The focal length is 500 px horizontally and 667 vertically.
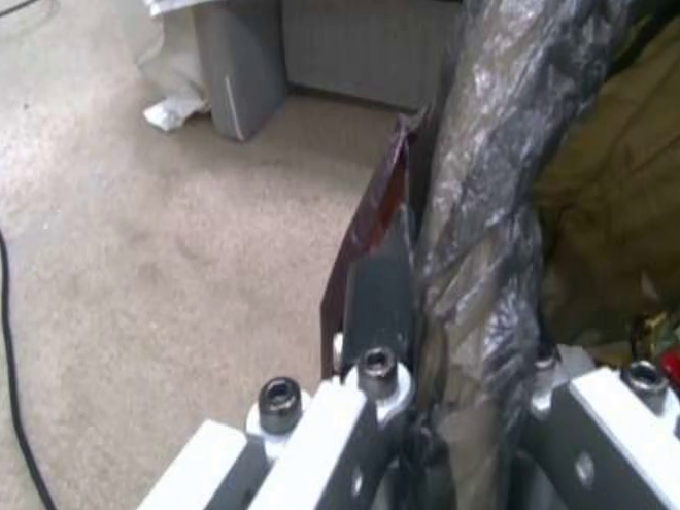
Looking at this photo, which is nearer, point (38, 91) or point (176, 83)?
point (176, 83)

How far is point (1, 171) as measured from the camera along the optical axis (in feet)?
2.44

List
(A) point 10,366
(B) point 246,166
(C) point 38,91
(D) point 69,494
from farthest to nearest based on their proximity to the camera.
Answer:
(C) point 38,91
(B) point 246,166
(A) point 10,366
(D) point 69,494

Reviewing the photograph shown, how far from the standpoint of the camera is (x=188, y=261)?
618 millimetres

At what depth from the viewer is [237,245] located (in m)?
0.63

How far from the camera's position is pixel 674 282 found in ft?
0.72

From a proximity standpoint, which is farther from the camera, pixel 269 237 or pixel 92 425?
pixel 269 237

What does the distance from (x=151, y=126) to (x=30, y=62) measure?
327 mm

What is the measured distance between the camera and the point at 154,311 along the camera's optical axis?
574 millimetres

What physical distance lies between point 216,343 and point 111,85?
517 millimetres

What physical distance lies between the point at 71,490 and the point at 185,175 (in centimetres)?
35.4

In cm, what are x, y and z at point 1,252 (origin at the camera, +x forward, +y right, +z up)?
(63.9, -40.6, 0.3)

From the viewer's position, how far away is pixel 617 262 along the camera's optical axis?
22.8 centimetres

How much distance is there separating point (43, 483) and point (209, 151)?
396 millimetres

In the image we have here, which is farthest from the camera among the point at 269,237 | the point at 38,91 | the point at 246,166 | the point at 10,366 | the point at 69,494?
the point at 38,91

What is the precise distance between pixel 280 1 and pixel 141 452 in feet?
1.66

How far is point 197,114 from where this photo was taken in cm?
81.1

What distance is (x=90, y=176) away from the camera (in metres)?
0.73

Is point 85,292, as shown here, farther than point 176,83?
No

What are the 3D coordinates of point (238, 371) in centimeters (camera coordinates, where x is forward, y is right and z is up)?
(52.1, -10.0, -8.8)

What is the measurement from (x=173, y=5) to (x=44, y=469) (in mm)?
391

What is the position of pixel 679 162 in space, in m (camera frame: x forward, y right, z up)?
(0.196, 0.142, 0.029)

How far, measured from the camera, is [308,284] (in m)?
0.58
